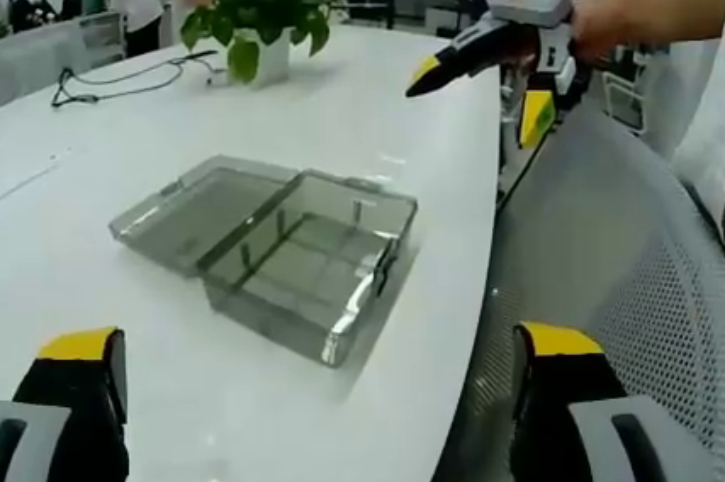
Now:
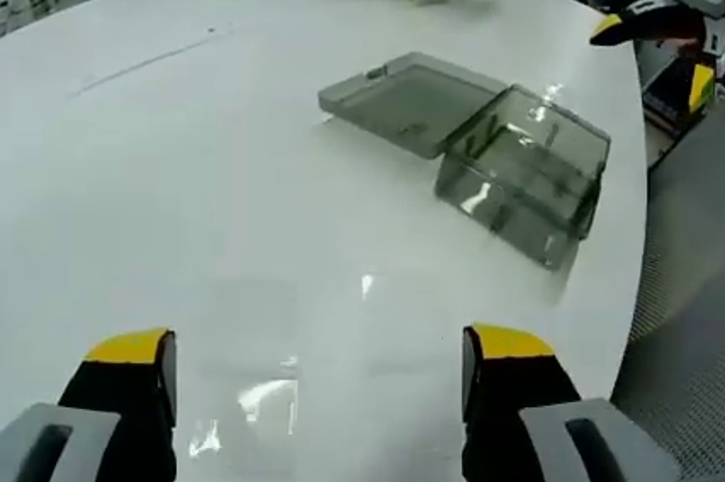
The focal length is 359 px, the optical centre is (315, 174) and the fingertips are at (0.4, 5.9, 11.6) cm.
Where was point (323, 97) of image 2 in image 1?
[114, 228]
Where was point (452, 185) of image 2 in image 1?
[225, 301]
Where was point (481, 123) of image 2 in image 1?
[259, 226]
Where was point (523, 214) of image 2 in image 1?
[288, 325]
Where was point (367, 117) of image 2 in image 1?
[148, 244]
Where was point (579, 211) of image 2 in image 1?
[368, 299]
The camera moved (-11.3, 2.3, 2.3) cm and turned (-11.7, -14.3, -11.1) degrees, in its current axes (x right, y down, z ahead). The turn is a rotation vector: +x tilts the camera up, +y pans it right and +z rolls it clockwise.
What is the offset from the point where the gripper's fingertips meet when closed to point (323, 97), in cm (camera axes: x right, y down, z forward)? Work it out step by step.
Match in image 1: (114, 228)
Lens distortion: too large to triangulate
Estimated depth: about 29.4 cm
Right of the camera = (x - centre x) * depth / focal length = (323 - 315) * 29.4 / 359 = 0.7 cm
Down from the camera = (y - centre y) * depth / focal length = (97 - 174) * 29.4 / 359 = -6.3 cm
Offset = (right, down, depth) - fingertips = (0.7, -6.3, 29.4) - (0.4, 5.9, 11.6) = (0.3, -12.2, 17.8) cm
Between the fingers? no
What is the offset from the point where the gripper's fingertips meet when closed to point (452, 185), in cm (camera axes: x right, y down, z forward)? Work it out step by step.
Match in image 1: (225, 301)
Lens distortion: too large to triangulate
Estimated depth: about 23.9 cm
Right of the camera: about 9.6 cm
Down from the camera: about 0.8 cm
Offset = (right, down, depth) - fingertips = (9.6, 0.8, 23.9) - (0.4, 5.9, 11.6) = (9.2, -5.1, 12.3) cm
Between the fingers? no
